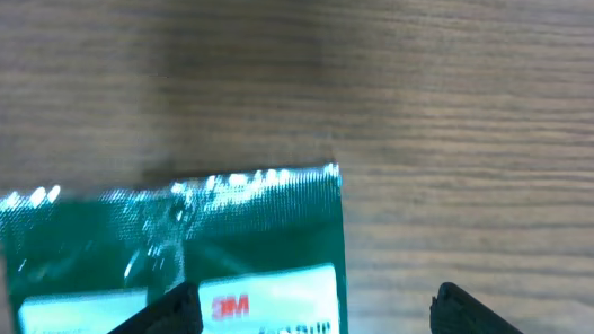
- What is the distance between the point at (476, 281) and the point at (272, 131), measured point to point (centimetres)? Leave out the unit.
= 13.2
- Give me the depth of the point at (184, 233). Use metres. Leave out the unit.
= 0.155
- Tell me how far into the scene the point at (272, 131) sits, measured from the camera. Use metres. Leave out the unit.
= 0.167
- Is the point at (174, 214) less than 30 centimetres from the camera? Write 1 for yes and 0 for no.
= 1
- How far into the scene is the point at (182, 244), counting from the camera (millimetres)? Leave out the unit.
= 155
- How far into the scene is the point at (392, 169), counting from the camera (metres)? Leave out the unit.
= 0.176
